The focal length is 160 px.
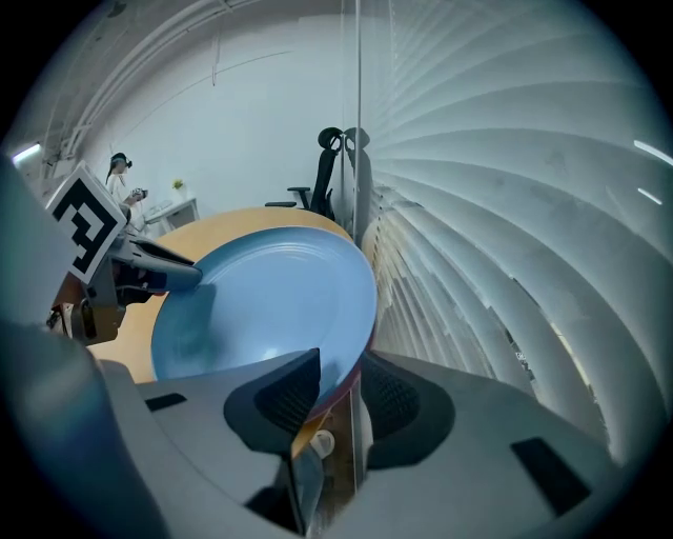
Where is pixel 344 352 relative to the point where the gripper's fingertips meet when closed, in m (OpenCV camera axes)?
(0.013, 0.011, 0.015)

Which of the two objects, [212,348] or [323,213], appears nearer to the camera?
[212,348]

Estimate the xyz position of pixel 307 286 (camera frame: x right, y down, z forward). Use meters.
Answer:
(-0.031, 0.014, 0.165)

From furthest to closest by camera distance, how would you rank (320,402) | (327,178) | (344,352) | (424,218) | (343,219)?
(343,219) → (327,178) → (424,218) → (344,352) → (320,402)

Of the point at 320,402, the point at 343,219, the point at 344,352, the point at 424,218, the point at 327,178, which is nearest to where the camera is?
the point at 320,402

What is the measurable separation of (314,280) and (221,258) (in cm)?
14.0

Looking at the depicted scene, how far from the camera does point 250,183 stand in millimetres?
1527

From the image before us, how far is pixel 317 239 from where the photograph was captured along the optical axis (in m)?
0.185

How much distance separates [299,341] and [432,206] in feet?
0.588

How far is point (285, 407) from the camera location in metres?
0.067

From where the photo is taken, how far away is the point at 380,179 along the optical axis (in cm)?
28.9

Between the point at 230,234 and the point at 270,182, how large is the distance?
1.425 metres

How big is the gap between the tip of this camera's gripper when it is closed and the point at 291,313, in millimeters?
62

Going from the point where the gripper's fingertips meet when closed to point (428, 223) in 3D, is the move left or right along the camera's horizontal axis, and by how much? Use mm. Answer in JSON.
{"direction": "right", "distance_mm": 99}

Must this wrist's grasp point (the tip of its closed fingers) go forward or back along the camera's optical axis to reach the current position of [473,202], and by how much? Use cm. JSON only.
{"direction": "back", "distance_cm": 2.6}

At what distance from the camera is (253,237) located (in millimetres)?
199

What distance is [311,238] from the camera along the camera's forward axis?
0.618 ft

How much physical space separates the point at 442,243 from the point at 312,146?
176.3cm

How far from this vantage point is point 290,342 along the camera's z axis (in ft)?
0.459

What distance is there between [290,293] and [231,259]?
0.107 meters

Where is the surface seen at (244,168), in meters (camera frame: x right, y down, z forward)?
(-1.019, -1.155, 1.425)

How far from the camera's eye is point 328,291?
0.155m

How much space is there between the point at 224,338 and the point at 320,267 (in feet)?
0.431

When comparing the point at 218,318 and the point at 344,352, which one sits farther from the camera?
the point at 218,318

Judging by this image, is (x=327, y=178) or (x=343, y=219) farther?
(x=343, y=219)

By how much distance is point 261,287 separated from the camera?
0.176 meters

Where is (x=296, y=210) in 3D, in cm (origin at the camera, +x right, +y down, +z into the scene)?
(-17.3, -27.0, 63.7)
